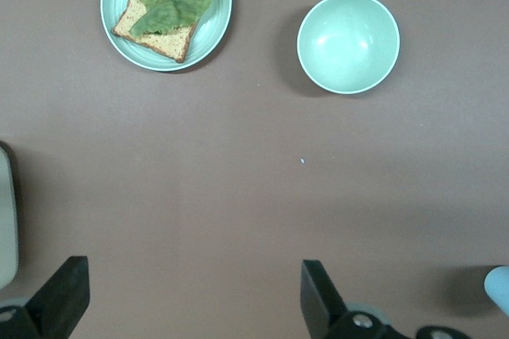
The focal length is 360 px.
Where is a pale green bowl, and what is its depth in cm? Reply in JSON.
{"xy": [349, 35], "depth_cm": 52.4}
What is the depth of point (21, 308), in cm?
11.2
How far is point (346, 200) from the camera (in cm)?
55.2
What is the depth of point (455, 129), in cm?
52.9
